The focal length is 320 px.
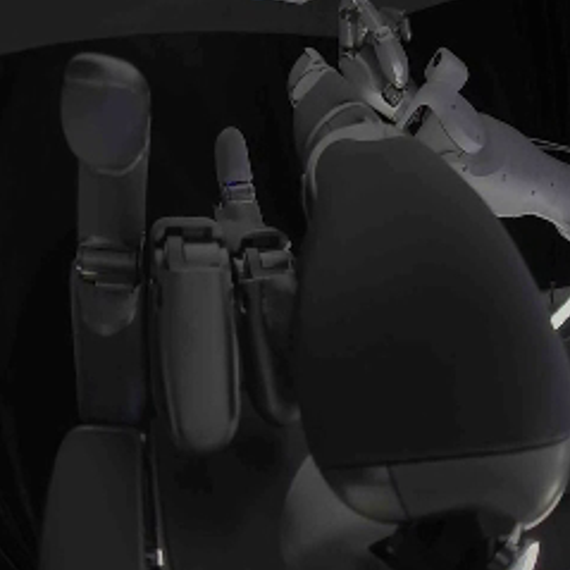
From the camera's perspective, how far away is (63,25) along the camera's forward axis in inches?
8.94

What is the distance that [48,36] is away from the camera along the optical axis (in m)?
0.234

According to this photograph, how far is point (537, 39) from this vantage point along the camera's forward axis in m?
0.884

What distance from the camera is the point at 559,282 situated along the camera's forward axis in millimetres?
1165

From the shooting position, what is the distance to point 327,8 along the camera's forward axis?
467 millimetres

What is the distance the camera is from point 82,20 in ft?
0.773

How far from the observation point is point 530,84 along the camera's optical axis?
0.952 metres

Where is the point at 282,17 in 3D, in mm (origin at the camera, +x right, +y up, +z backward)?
(-10, 363, -463)

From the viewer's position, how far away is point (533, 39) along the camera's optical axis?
0.894 meters

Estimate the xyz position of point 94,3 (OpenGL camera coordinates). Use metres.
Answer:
(-0.185, 0.194, -0.215)

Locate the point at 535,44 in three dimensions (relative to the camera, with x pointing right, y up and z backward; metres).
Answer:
(1.058, 0.752, -0.898)

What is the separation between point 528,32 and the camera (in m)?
0.892
